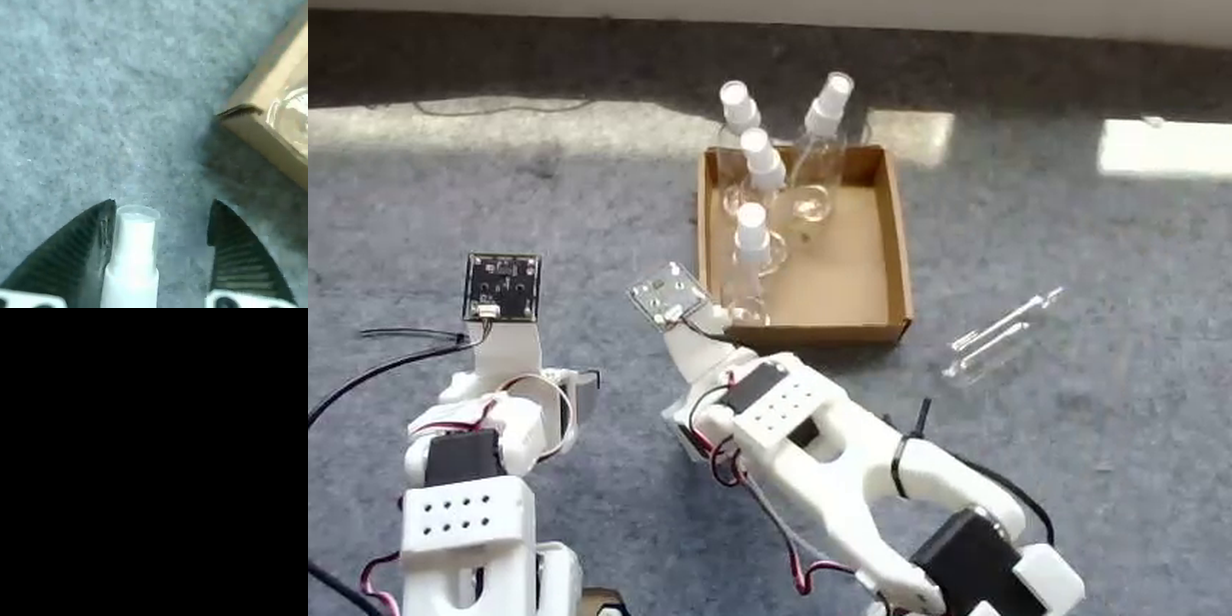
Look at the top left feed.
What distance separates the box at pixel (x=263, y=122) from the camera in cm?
The camera is 8.5 cm from the box at pixel (x=263, y=122).
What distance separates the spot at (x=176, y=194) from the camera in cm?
The camera is 12.6 cm from the spot at (x=176, y=194).
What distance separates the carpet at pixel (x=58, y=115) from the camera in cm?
The camera is 12.4 cm from the carpet at pixel (x=58, y=115).
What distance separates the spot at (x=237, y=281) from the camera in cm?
The camera is 8.3 cm from the spot at (x=237, y=281).
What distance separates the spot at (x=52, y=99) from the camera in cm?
The camera is 12.4 cm from the spot at (x=52, y=99).
